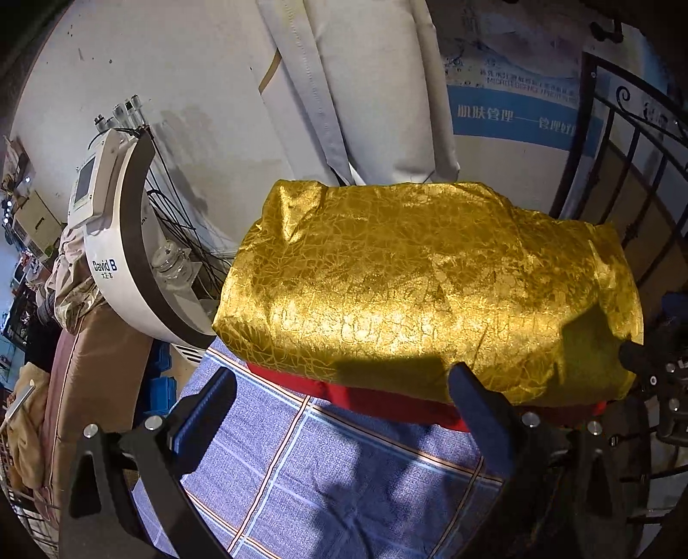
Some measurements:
Could you estimate how far the blue checked sheet seen at (310,464) is from the camera? (in millimeters)

386 millimetres.

Could you estimate how far point (447,225) is from the camera? (in millimeters)

265 millimetres.

Could you estimate how far point (340,274) is from the camera? (in millimeters)

257 millimetres.

Could you estimate how far point (264,410) is from the camera? (in millimeters)

446 millimetres.

Could you estimate how far the shiny gold garment seen at (422,283) is from the camera? (in millimeters)

235 millimetres.

Could you estimate how far point (355,443) is from the camera? (in millimeters)

395 millimetres.

Say which is more distant from the camera: point (419,385) or point (166,140).

Point (166,140).

Point (387,133) is how far from the camera? (in millimeters)

376 millimetres.

